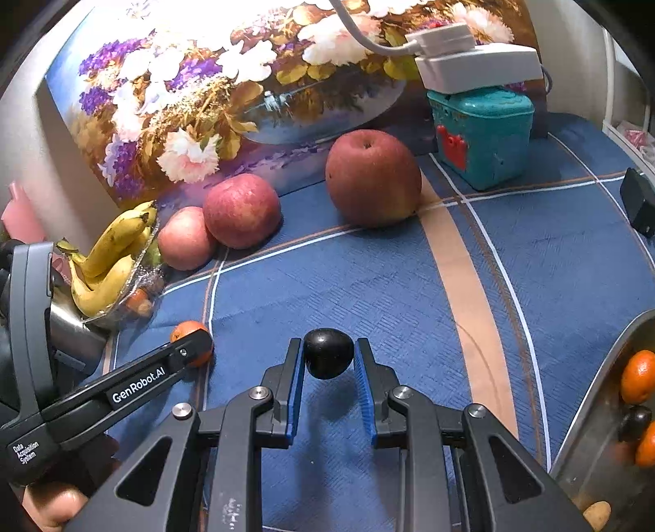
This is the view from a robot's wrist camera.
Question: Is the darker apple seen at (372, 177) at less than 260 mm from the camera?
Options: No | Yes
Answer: Yes

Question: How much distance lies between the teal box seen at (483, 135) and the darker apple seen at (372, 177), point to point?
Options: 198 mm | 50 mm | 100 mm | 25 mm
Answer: 100 mm

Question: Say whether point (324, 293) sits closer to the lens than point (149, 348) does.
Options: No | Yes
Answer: Yes

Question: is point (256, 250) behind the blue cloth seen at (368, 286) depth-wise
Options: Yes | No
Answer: Yes

